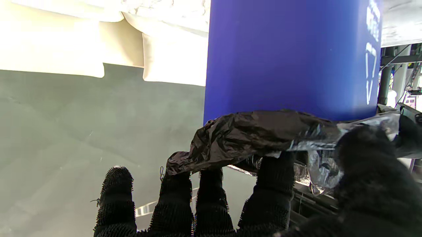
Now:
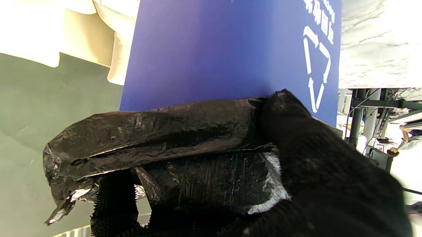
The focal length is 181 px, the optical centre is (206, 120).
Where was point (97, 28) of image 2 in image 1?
[127, 33]
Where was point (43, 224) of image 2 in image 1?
hidden
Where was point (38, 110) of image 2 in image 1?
[97, 117]
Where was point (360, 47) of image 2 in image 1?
[390, 12]
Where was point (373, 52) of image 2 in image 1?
[404, 15]
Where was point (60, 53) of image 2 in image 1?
[103, 63]
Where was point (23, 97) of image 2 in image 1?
[85, 108]
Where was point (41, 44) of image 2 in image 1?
[88, 59]
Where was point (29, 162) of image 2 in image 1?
[99, 160]
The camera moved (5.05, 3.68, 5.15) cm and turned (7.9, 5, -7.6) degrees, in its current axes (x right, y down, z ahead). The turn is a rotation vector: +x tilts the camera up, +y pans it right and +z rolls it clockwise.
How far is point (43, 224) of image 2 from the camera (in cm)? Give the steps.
In image 1: hidden, so can't triangulate
Depth ≈ 45.2 cm
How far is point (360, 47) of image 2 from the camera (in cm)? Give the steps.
In image 1: (390, 12)
Lens distortion: too large to triangulate
Depth ≈ 40.6 cm
